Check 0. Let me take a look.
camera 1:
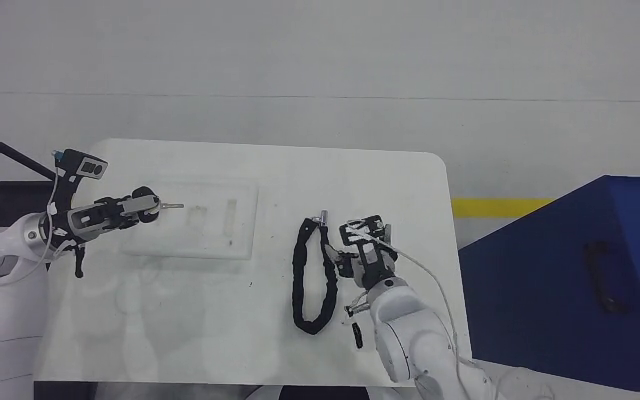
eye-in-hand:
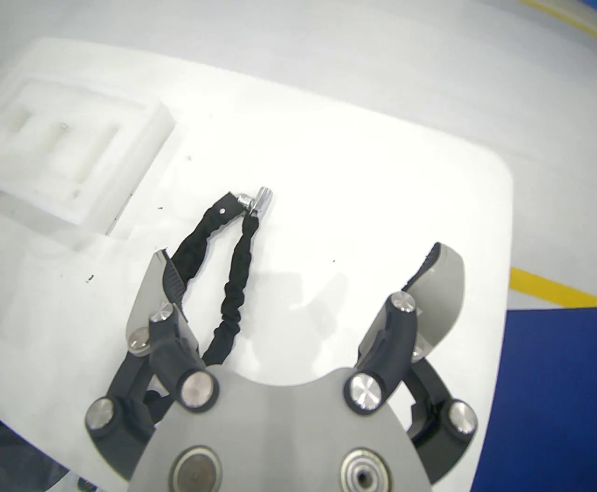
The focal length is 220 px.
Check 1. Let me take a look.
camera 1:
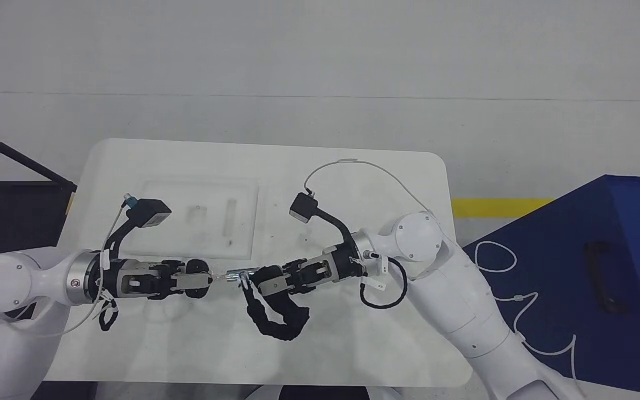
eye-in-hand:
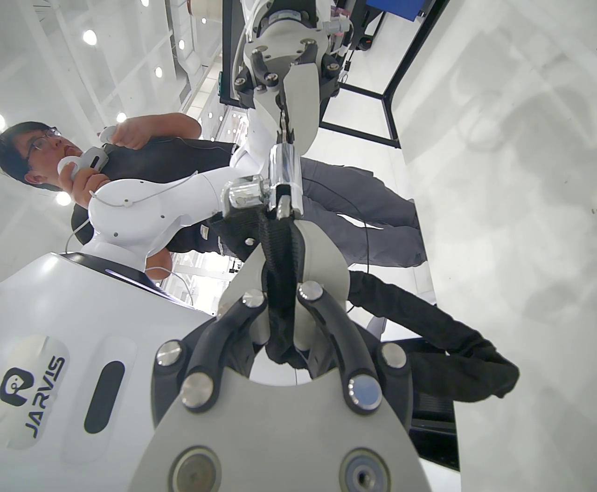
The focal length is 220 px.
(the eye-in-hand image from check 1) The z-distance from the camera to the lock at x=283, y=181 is 0.118 m.
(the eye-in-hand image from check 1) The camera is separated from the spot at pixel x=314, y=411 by 0.053 m.
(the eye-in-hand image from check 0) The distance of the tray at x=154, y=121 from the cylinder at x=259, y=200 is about 0.186 m.
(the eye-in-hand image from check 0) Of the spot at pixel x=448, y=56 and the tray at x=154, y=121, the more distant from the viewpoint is the spot at pixel x=448, y=56.
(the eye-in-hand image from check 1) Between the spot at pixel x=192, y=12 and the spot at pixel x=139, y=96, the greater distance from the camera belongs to the spot at pixel x=139, y=96.
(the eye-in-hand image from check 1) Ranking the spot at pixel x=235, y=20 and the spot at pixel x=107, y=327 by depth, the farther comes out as the spot at pixel x=235, y=20.
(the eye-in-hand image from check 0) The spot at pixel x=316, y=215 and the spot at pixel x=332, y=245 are 0.046 m apart.
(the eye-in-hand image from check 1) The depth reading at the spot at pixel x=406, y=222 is 0.866 m.
